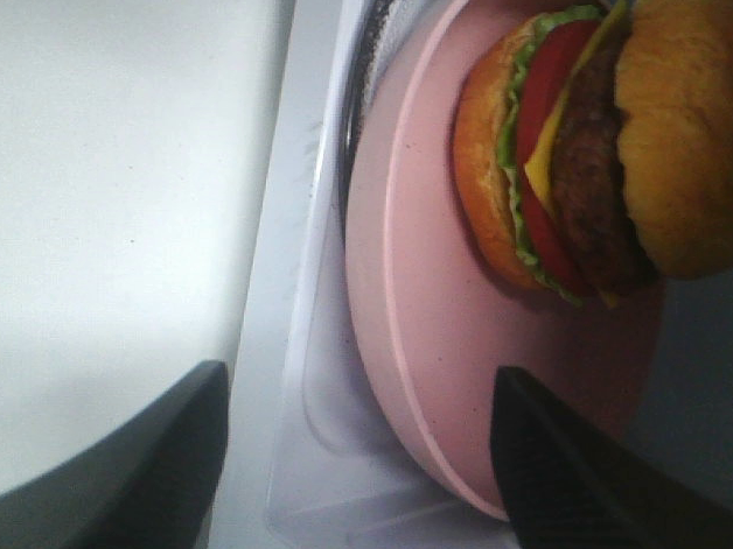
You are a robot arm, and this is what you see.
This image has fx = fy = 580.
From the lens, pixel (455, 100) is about 211 millimetres away.
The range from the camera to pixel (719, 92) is 158 millimetres.
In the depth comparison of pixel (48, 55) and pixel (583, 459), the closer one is pixel (583, 459).
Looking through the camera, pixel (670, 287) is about 261 millimetres away.
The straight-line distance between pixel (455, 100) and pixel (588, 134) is 53 millimetres.
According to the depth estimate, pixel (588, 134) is 177 millimetres from the camera.
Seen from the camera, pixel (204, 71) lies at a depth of 199 millimetres.
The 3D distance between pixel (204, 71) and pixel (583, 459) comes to 171 millimetres.
